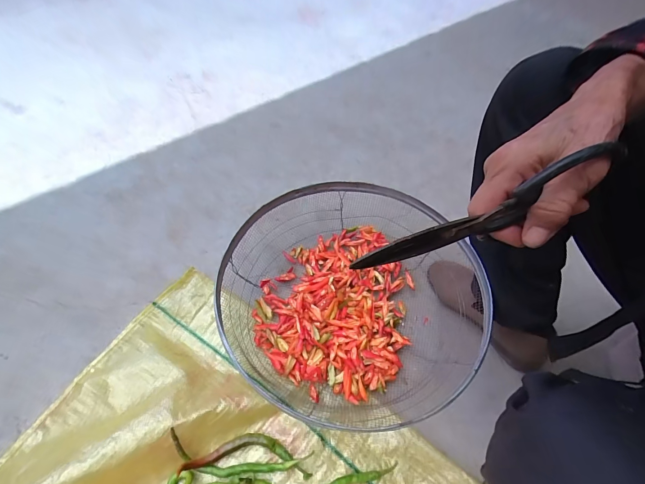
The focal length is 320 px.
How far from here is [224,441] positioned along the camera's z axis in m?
0.491

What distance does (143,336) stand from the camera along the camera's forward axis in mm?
562

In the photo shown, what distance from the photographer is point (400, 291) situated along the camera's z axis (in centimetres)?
63.5

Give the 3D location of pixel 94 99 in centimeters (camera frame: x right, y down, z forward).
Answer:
(-69.2, -43.3, 98.1)

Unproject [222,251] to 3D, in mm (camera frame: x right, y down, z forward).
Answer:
(-215, 21, 698)

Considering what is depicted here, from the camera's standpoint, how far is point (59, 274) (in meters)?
0.645

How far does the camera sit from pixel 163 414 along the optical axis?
1.536ft

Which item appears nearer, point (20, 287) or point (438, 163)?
point (20, 287)

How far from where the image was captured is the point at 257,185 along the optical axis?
2.723 ft

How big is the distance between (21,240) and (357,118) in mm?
889

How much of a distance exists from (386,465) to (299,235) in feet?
1.429

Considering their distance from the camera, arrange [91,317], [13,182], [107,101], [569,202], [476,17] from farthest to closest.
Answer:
[476,17]
[107,101]
[13,182]
[91,317]
[569,202]

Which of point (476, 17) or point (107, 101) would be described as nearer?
point (107, 101)

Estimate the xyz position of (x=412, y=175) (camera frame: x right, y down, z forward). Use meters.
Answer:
(0.236, -0.174, 0.845)

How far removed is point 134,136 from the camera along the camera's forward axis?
90.8 centimetres

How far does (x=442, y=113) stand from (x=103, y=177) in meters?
1.121

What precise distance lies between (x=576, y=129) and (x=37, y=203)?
0.974 m

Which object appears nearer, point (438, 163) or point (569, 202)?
point (569, 202)

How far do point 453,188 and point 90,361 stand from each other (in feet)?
2.849

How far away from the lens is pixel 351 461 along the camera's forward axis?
0.488m

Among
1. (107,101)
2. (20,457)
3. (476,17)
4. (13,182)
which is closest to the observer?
(20,457)

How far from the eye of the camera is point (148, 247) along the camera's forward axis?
69.2 cm

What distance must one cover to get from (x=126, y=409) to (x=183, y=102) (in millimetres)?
885
